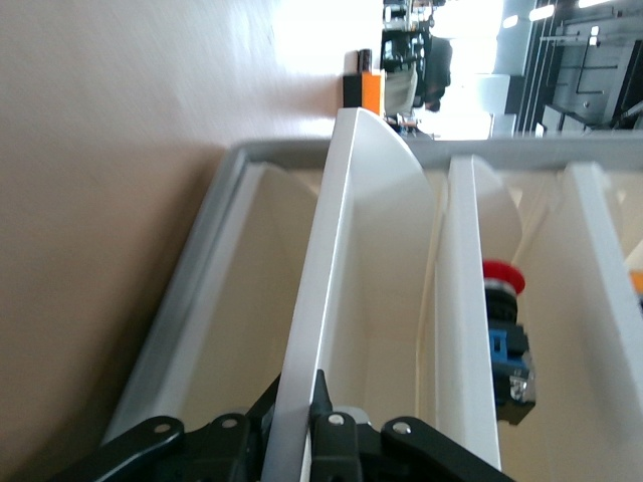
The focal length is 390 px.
Taking the spot at pixel (449, 240) as the reference, how far behind it is the spot at pixel (290, 115) in depth in inches? -> Roughly 7.3 inches farther from the camera.
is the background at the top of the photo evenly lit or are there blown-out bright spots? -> there are blown-out bright spots near the top, where strong light glares off the background.
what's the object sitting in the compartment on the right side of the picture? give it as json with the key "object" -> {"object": "push button switch"}
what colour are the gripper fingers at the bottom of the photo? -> the gripper fingers are black.
